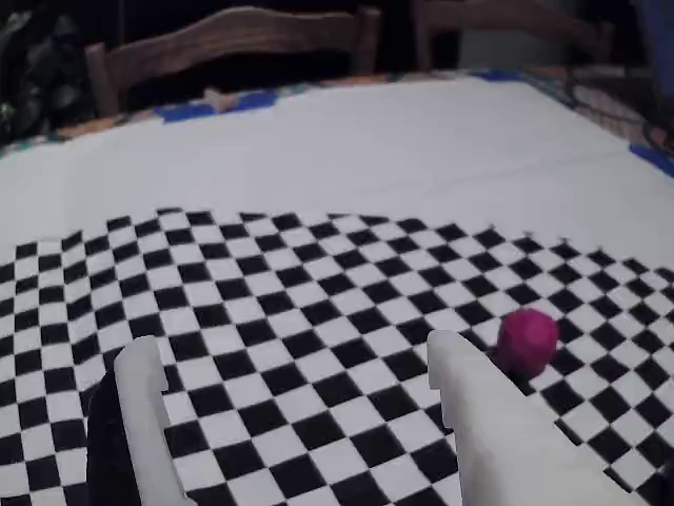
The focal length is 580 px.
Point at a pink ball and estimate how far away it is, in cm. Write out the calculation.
Pixel: (528, 334)
Opposite edges: (520, 374), (534, 310)
Span in pixels = √((534 - 520)² + (374 - 310)²) = 66 px
True span ≈ 3.4 cm
Depth = focal length · true span / span in pixels = 580 · 3.4 / 66 = 29.9 cm
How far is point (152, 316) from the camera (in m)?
0.31
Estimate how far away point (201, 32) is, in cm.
64.7
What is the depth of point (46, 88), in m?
0.88
